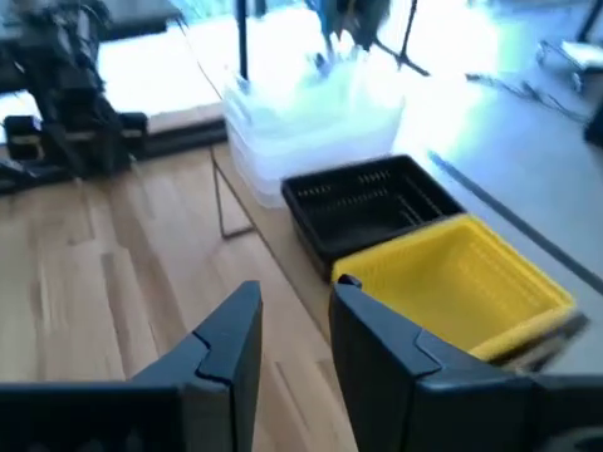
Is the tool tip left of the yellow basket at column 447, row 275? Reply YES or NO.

YES.

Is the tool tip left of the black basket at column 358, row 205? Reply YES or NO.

YES.

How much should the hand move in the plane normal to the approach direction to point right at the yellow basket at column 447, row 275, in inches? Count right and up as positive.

6.9, -5.1

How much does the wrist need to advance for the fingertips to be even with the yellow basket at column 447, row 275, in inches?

10.5

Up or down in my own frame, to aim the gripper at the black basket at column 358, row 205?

down

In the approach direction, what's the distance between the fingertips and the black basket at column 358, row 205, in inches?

14.8

